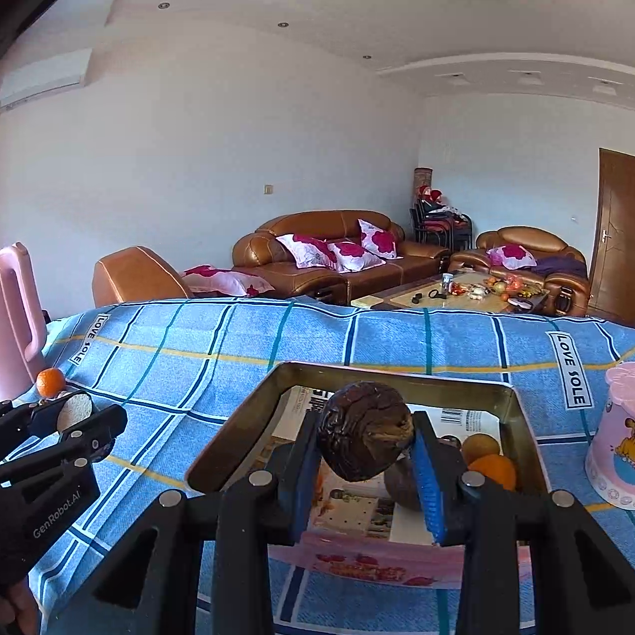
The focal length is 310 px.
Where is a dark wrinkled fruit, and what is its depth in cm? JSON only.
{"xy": [363, 437], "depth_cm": 10.2}
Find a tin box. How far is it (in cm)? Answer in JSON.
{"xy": [399, 555], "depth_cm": 11.2}
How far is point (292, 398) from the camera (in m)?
0.270
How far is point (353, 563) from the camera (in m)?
0.122
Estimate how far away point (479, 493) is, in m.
0.068
